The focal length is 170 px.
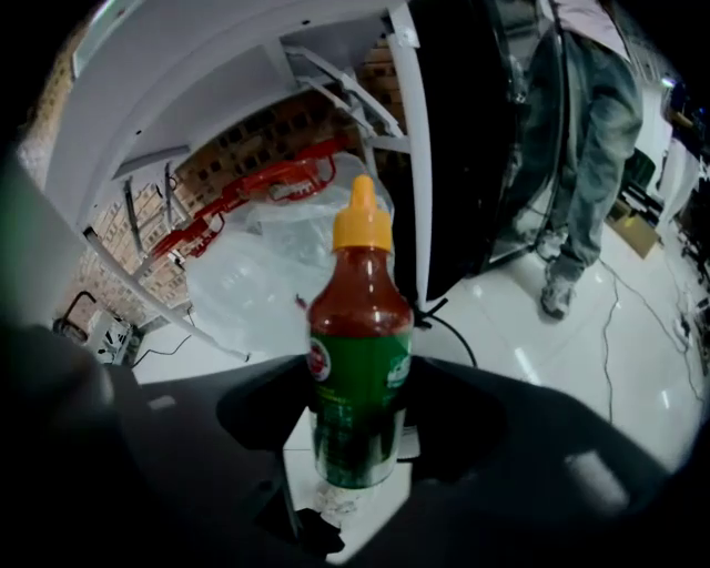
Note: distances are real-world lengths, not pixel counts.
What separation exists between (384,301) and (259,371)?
0.062m

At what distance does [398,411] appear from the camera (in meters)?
0.073

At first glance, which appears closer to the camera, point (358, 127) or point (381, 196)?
point (381, 196)

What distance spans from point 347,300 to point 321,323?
0.60 inches

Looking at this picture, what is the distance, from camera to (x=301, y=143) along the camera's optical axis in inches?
20.07

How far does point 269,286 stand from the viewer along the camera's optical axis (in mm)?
332

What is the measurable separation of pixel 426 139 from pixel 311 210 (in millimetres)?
194

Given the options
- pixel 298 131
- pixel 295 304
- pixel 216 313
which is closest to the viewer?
pixel 216 313

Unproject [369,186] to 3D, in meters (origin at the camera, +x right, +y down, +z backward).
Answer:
(0.008, -0.050, -0.085)

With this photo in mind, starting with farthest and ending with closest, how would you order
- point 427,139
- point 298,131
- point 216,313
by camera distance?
point 298,131 > point 216,313 > point 427,139

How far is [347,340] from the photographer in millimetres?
64

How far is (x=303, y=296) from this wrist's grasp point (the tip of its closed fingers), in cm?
33.0

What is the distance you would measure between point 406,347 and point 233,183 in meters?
0.558

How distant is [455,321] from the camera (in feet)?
1.616

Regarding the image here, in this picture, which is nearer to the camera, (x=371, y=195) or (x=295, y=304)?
(x=371, y=195)

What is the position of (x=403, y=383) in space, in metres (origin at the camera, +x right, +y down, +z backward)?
(0.024, 0.053, -0.074)

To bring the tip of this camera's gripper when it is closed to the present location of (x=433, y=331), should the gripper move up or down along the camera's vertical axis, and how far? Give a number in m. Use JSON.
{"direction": "down", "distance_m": 0.114}

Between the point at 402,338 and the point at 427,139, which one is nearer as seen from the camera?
the point at 402,338

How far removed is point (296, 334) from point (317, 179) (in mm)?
372

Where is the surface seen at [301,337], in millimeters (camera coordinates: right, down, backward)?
(-152, 166, -437)

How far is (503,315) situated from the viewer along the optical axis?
0.447m

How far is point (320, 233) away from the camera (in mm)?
244

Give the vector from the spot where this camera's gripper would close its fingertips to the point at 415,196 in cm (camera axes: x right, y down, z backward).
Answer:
(11.1, -19.5, -16.1)

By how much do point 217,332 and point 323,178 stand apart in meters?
0.375

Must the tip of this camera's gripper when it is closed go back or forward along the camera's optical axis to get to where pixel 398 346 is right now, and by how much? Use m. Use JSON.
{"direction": "back", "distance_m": 0.038}

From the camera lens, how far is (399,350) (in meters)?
0.069

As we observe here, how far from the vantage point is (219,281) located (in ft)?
0.898
